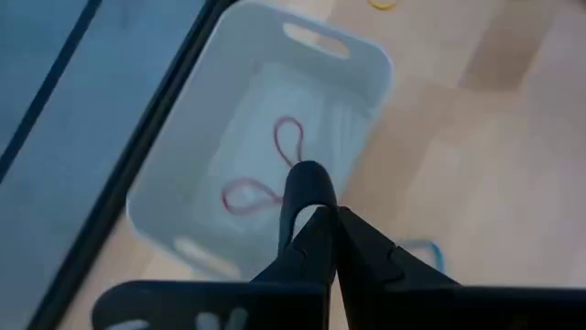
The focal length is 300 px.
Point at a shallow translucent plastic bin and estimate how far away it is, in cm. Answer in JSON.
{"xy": [281, 99], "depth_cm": 29.0}
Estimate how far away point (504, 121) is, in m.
0.256
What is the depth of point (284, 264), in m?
0.064
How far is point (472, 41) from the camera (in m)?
0.269
